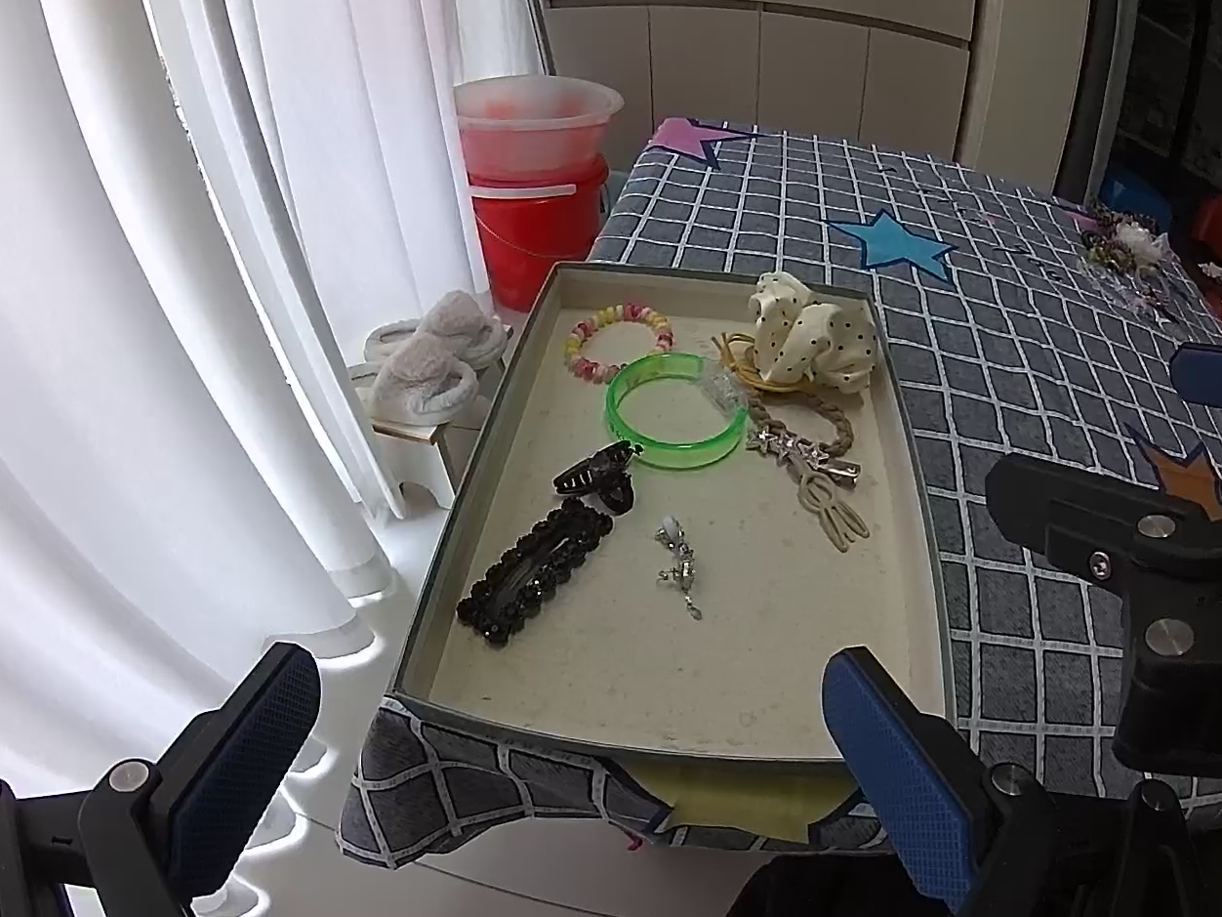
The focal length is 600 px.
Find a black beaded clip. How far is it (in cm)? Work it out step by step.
Location: (536, 573)
Edges: (475, 629), (592, 509)
Apparent span = sqrt((592 - 475)^2 + (629 - 509)^2) = 168 px
True span ≈ 7.8 cm
Depth = focal length * true span / apparent span = 600 * 7.8 / 168 = 27.9 cm
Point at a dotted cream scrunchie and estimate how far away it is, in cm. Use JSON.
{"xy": [810, 335], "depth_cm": 29.0}
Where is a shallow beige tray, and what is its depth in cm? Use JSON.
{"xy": [907, 484], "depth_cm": 26.0}
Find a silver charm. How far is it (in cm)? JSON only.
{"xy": [681, 565], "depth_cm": 26.1}
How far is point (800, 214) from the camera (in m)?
0.486
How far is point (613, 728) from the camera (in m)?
0.222
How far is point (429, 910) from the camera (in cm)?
62.9
